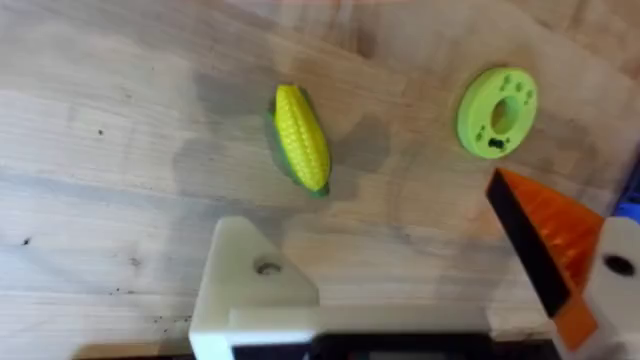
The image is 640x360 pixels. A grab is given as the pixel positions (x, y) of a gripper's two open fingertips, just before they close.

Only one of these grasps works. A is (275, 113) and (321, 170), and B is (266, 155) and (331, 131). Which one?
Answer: B

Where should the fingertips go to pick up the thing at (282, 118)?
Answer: [[270, 155], [328, 130]]

